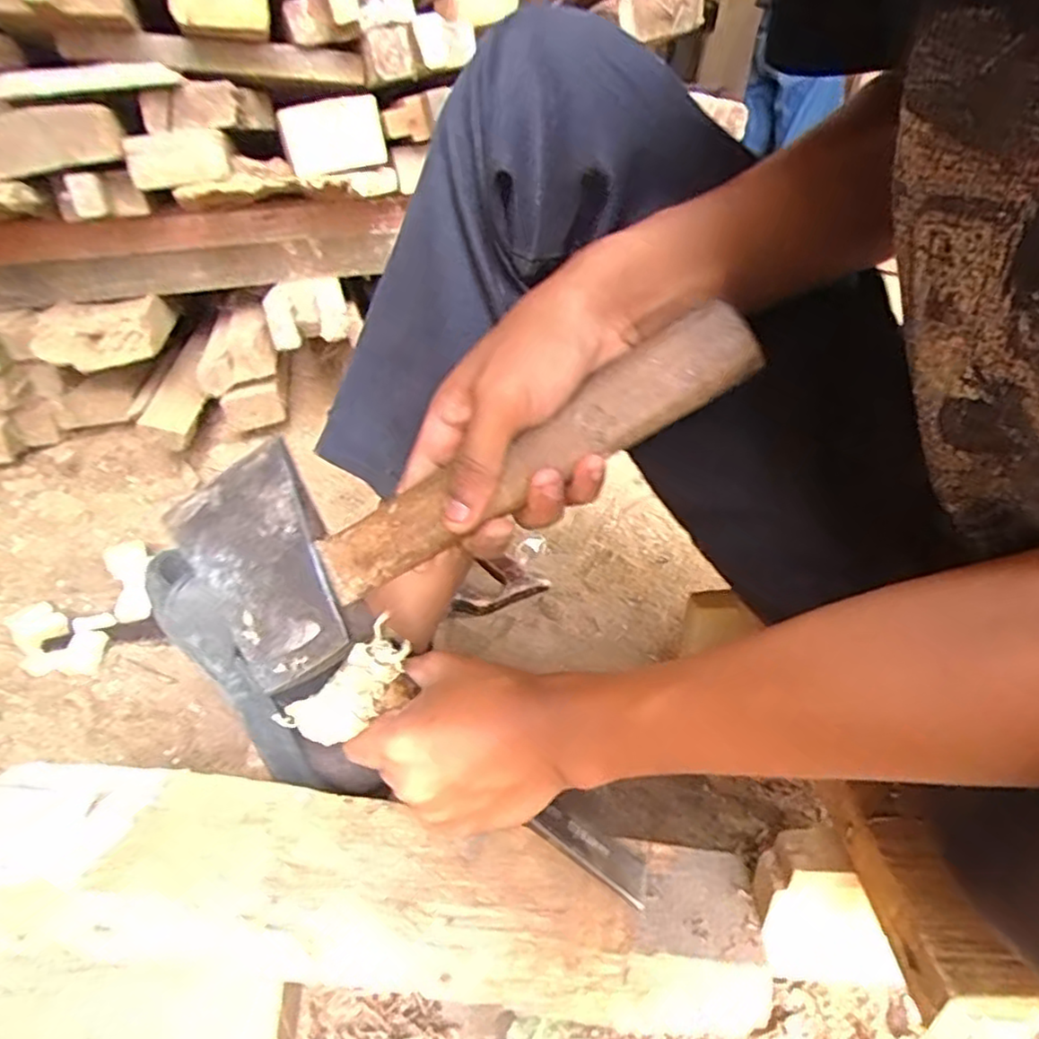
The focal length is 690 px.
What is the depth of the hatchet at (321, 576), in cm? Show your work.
Opposite edges: (241, 660), (735, 309)
True size ≈ 28.5 cm
Size in the image = √((735 - 241)² + (660 - 309)²) = 606 px
Depth = focal length × true size / size in the image = 690 × 28.5 / 606 = 32.5 cm
